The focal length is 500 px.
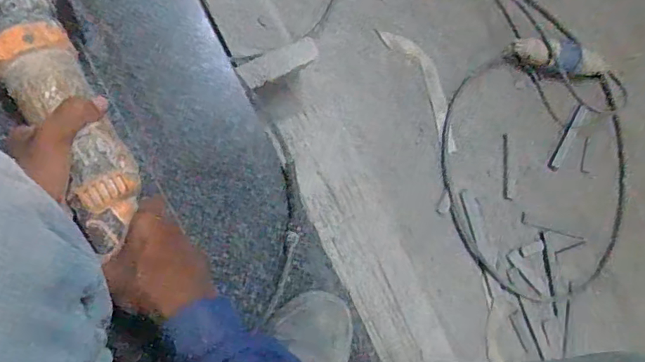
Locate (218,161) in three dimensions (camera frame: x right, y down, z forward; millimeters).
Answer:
(-123, -24, 587)

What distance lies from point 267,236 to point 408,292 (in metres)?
0.215

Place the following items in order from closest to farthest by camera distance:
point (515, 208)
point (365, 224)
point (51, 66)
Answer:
point (51, 66), point (365, 224), point (515, 208)

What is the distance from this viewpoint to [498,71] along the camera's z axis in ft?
2.614

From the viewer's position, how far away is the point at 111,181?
43.7 centimetres

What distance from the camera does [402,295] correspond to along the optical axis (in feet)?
2.183

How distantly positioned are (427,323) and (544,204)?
317 mm

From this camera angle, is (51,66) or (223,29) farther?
(223,29)

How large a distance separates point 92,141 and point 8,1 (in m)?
0.151

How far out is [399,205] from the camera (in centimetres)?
79.4

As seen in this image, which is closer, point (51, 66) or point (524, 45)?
point (51, 66)

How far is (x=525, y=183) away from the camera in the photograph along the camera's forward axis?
83.0 centimetres

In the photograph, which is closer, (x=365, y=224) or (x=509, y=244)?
(x=365, y=224)

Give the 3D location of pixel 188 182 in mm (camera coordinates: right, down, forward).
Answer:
(-156, 1, 578)

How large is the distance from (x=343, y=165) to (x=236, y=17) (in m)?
0.274

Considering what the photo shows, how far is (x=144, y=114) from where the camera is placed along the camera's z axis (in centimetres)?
56.2

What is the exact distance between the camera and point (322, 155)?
626mm

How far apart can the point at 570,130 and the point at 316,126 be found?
47.9 cm

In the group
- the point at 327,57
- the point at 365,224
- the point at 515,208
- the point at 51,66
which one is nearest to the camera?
the point at 51,66

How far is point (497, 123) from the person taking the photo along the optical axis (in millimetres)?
812

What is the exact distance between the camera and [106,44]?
0.542 metres

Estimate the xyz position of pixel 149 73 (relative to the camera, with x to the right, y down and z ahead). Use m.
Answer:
(-0.196, -0.122, 0.561)

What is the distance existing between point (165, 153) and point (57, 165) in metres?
0.164
